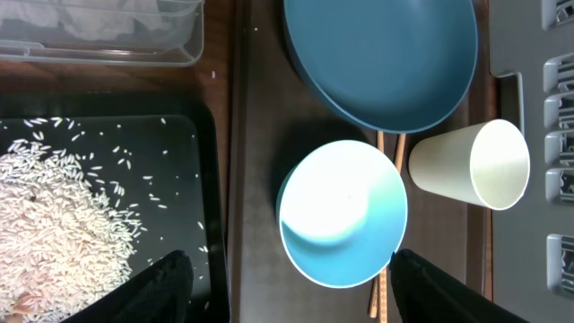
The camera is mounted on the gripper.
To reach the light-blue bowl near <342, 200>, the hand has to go right.
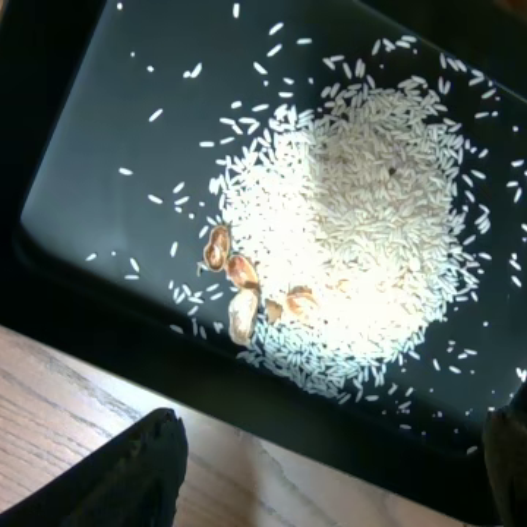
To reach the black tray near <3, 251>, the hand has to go left.
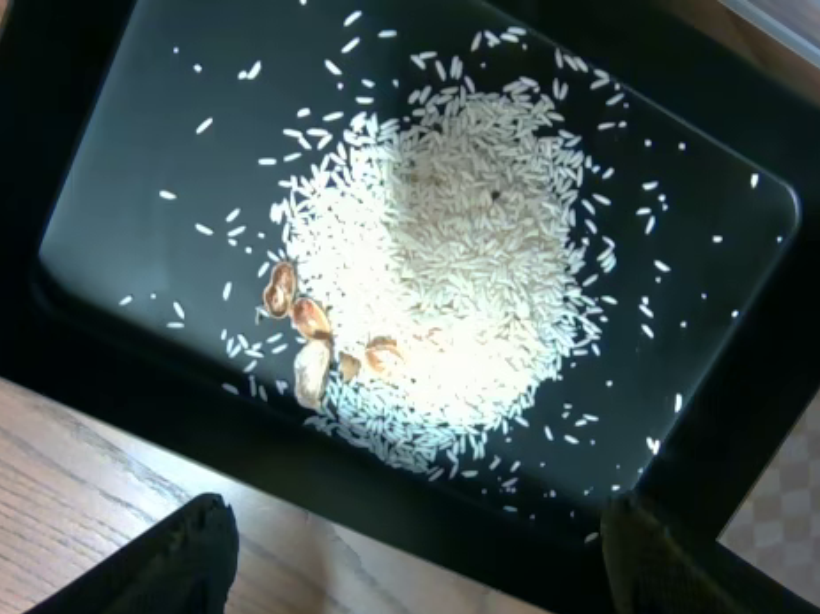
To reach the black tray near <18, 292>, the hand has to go left.
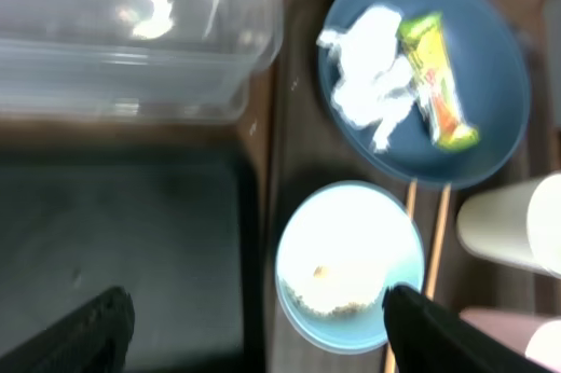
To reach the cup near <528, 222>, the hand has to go right.
